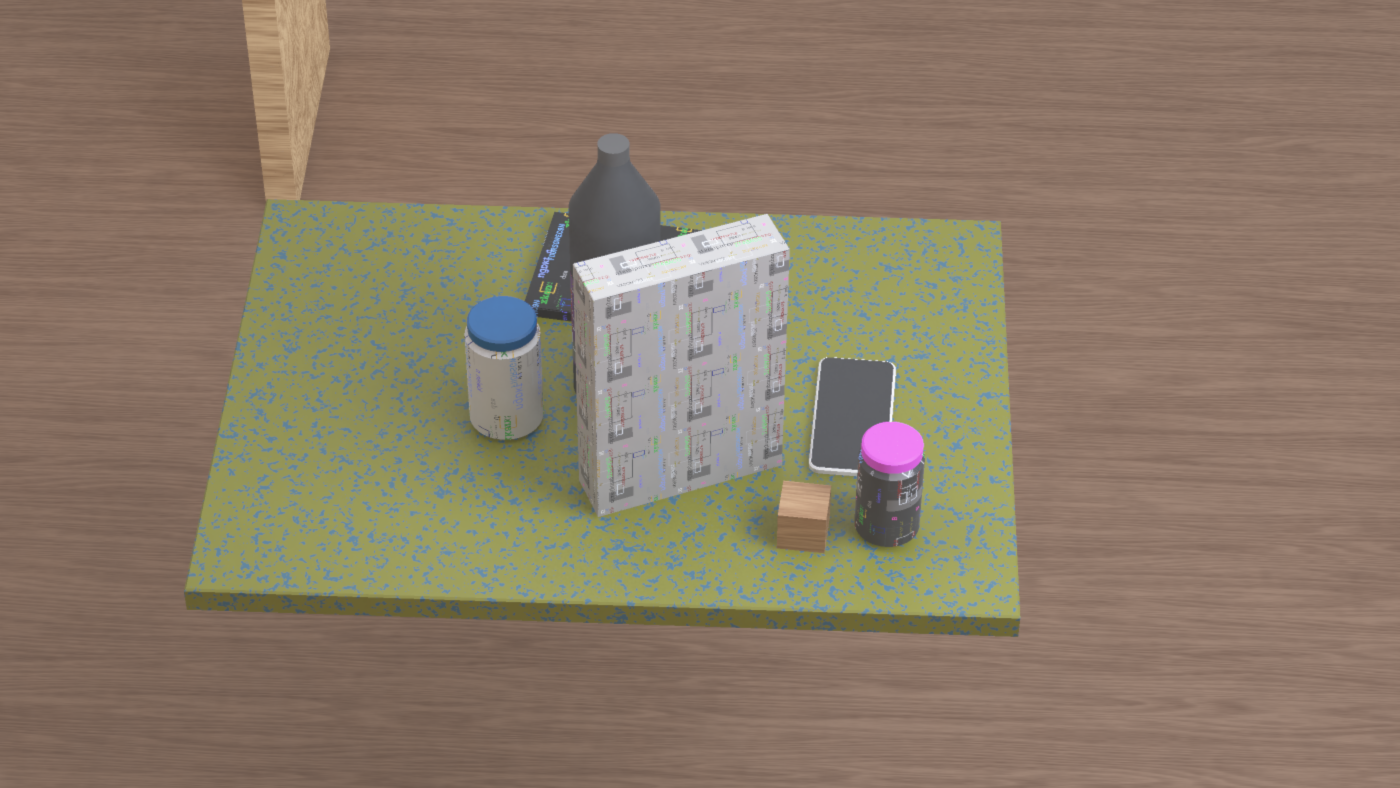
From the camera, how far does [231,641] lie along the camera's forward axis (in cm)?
382.7

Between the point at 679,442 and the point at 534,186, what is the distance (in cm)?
155.6

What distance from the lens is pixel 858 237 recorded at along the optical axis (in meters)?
3.274

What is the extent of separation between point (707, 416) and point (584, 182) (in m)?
0.250

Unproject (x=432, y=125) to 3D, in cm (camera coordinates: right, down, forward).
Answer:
(-39.3, -39.4, 455.0)

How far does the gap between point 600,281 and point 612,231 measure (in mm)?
129

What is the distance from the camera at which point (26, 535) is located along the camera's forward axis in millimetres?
3953

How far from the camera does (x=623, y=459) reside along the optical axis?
9.636 ft

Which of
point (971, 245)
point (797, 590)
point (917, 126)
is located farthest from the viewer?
point (917, 126)

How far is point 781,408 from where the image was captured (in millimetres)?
2974

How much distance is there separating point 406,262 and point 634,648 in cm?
77.1

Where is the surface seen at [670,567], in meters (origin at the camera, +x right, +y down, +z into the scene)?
(-0.028, 0.164, 2.932)

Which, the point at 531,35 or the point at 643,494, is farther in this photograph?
the point at 531,35

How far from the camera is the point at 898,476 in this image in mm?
2883

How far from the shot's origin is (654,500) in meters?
2.993

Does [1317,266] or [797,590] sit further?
[1317,266]

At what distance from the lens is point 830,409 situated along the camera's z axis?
3076mm
